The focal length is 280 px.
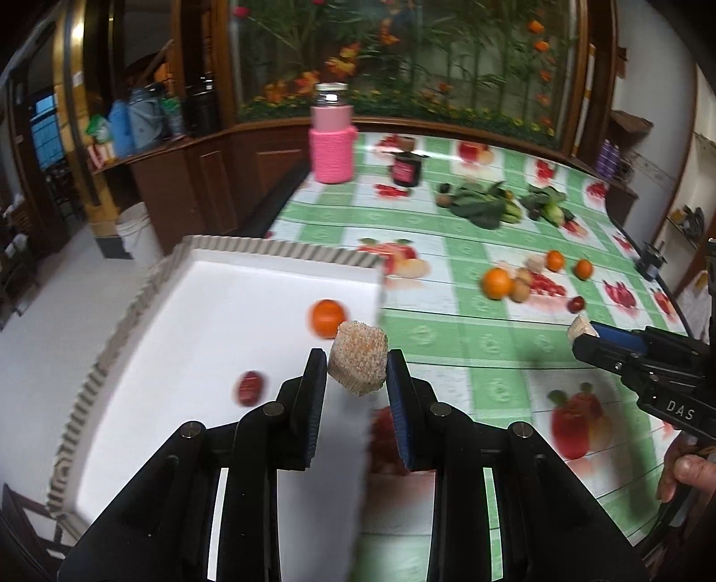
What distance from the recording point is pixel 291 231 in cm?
36.3

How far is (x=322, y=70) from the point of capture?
0.94 m

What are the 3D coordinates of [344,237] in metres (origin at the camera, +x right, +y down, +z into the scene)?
(-0.013, -0.072, 0.354)

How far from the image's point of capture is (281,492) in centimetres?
14.0

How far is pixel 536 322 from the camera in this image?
0.842 ft

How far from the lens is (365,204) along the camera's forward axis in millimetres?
419

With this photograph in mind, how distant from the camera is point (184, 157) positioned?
1.02m

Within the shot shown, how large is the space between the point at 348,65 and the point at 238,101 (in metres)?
0.57

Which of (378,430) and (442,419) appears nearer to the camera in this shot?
(442,419)

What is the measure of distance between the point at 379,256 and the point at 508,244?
8.94 inches

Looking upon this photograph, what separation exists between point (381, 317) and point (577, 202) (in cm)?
65.2

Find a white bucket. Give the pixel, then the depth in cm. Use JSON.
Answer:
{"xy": [134, 233], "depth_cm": 128.2}

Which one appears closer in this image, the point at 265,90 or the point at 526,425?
the point at 526,425

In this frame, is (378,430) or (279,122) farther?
(279,122)

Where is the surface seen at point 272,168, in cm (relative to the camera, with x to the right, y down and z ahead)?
(-41.6, -62.9, 124.8)

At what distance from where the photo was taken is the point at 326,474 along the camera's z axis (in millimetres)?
152

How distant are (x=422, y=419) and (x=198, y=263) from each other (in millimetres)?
301

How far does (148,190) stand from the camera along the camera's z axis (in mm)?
1130
